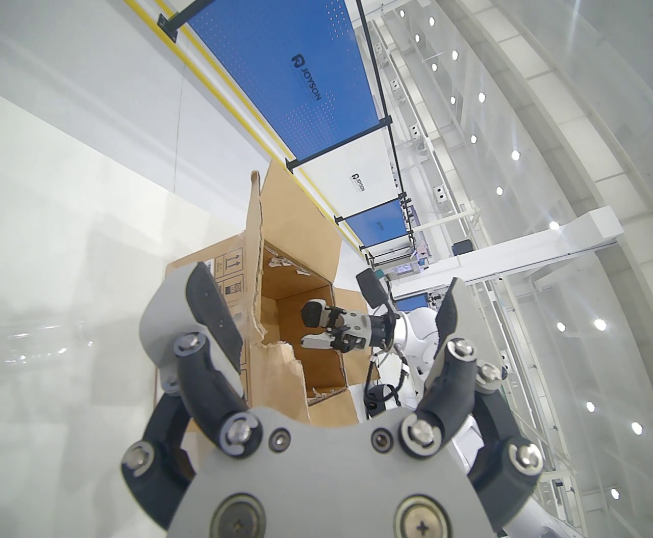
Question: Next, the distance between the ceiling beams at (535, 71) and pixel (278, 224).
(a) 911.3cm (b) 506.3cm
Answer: a

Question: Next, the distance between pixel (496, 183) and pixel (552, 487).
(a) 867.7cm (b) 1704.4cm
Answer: a

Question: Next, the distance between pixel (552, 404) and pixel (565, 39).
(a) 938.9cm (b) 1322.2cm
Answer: a

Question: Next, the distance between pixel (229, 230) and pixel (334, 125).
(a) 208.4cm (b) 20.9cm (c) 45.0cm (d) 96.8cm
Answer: a

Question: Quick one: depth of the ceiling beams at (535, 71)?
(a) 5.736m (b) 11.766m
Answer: a

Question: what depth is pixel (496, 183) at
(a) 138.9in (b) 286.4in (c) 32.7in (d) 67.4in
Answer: b

